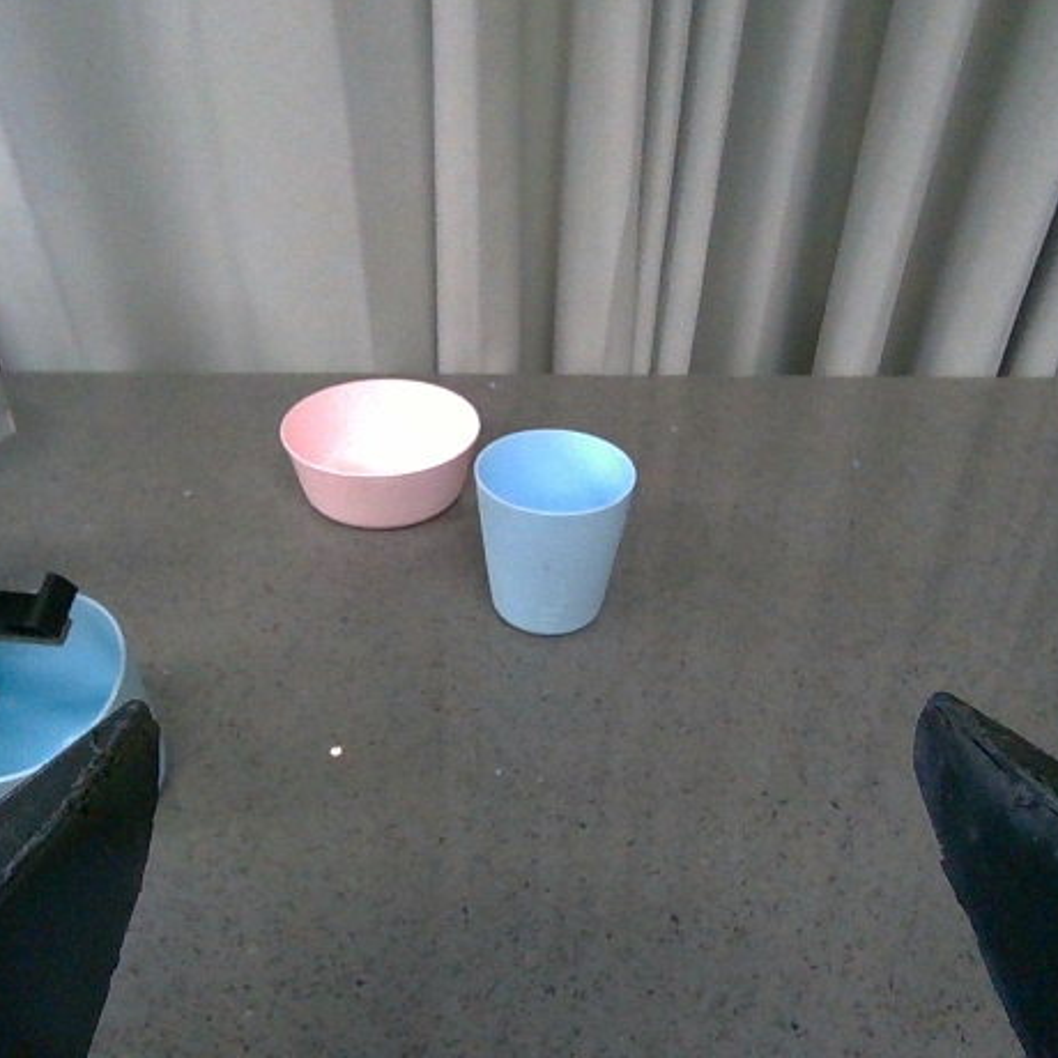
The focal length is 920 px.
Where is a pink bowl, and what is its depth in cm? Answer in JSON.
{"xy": [378, 449], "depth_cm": 61.9}
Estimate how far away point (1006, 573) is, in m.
0.515
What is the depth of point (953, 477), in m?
0.606
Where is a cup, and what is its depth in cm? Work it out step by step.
Pixel: (553, 484)
Endpoints: (515, 626), (567, 430)
Apparent span = √((567 − 515)² + (626 − 430)²) = 203 px
True span ≈ 10.6 cm
Depth = focal length × true span ÷ apparent span = 920 × 10.6 ÷ 203 = 48.0 cm
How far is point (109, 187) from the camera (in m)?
0.676
